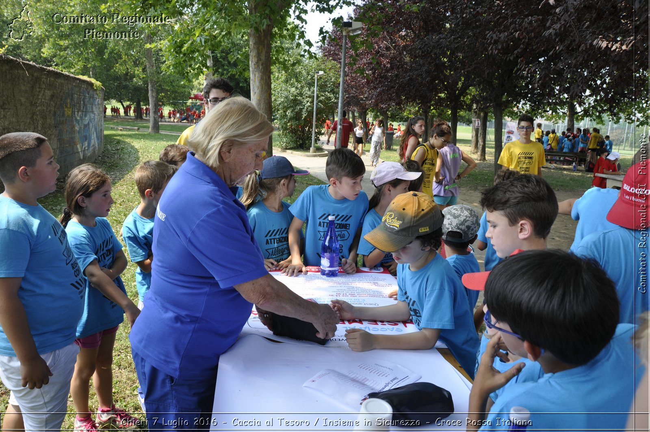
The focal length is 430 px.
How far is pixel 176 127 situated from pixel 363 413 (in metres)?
37.9

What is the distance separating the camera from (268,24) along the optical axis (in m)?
7.77

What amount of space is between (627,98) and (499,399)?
1167 cm

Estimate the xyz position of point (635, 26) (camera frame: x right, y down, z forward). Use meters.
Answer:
(4.69, -2.86, 6.51)

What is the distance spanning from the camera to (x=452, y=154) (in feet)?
22.6

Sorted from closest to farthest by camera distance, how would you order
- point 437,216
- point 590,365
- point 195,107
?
point 590,365, point 437,216, point 195,107

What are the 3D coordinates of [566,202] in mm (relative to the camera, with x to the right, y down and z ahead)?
(2128, -114, 3795)

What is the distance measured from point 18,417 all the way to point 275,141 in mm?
23077

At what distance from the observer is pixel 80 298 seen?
7.91ft

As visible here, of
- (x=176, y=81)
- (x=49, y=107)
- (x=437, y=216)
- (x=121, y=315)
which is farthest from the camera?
(x=176, y=81)

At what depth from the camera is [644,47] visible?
20.0 feet

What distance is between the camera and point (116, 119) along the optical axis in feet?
135

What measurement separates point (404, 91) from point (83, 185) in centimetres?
1386

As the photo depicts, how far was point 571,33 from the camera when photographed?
8891 millimetres

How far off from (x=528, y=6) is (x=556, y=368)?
1181 cm

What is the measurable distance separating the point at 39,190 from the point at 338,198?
2.01 metres

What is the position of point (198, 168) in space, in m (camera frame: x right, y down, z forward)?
(-0.52, -0.20, 1.78)

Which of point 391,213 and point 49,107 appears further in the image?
point 49,107

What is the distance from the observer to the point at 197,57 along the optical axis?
865 centimetres

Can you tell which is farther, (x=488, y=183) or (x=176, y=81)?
(x=176, y=81)

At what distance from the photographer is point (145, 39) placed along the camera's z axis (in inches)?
955

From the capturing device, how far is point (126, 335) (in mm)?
4039
